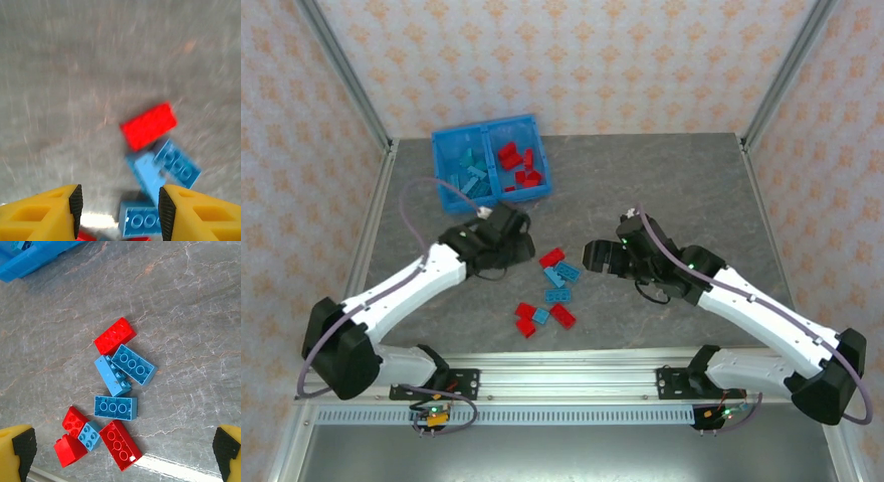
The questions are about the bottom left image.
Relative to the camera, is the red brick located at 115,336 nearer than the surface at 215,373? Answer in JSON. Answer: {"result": false}
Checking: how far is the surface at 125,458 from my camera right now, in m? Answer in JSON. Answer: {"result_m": 0.276}
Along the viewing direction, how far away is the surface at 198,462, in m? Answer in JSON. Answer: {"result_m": 0.249}
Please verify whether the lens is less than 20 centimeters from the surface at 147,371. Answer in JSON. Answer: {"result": false}
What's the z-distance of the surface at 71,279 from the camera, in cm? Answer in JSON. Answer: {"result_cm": 39.4}
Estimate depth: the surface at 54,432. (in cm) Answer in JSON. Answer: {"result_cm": 36.8}
